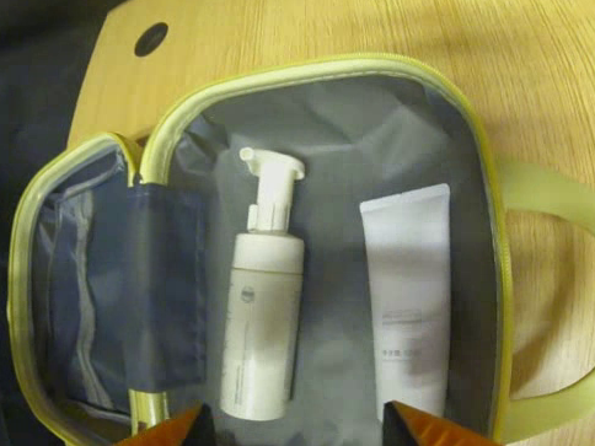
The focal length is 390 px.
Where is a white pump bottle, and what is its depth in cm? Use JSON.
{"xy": [269, 252], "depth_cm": 23.1}
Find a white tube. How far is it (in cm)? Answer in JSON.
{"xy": [401, 218], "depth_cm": 21.1}
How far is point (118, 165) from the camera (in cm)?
32.4
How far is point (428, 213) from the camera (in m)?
0.201
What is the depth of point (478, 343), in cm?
16.1
